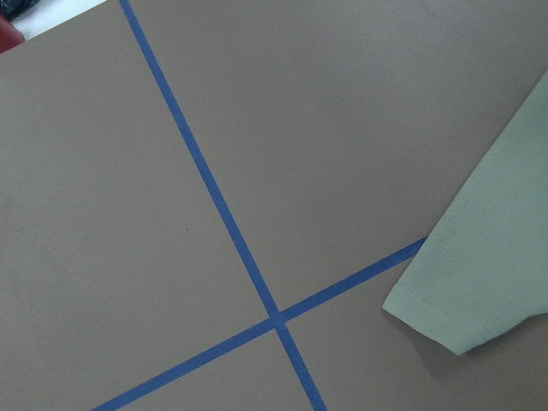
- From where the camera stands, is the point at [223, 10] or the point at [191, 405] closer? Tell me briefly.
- The point at [191, 405] is closer.
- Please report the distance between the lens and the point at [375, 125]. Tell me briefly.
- 40.5 centimetres.
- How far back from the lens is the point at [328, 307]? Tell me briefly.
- Close to 36.7 centimetres.
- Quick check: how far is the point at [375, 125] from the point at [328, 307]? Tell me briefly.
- I'd say 17.8 centimetres.
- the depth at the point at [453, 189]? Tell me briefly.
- Roughly 38.3 centimetres from the viewpoint.
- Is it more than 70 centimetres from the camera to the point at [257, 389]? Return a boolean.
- False
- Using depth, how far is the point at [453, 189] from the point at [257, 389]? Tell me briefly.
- Approximately 24.8 centimetres.
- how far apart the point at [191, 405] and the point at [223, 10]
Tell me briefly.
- That's roughly 39.6 centimetres.
